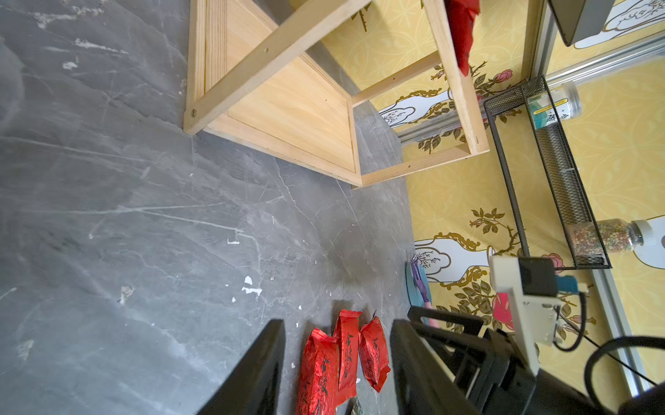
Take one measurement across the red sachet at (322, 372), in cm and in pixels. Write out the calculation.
True span ~ 4.6 cm
Endpoints: (300, 371), (338, 373)
Span in pixels = sqrt((338 - 300)**2 + (373 - 371)**2) = 38 px
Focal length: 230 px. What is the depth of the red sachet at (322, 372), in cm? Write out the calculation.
Distance = focal length * true span / span in pixels = 230 * 4.6 / 38 = 27.8 cm
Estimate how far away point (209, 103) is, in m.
0.19
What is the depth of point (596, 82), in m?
0.61
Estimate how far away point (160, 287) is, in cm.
17.3
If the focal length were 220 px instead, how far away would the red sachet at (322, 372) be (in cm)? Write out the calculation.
Distance = focal length * true span / span in pixels = 220 * 4.6 / 38 = 26.6 cm
